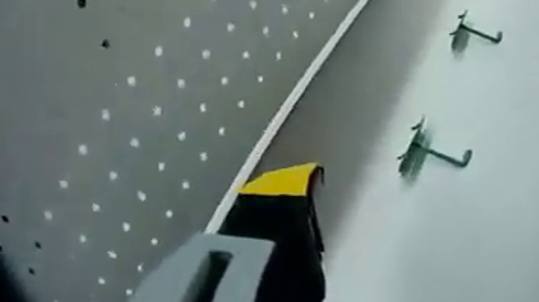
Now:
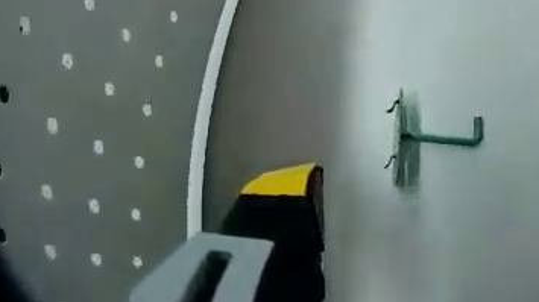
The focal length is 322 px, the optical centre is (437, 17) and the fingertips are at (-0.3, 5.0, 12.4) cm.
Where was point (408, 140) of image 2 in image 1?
[417, 148]
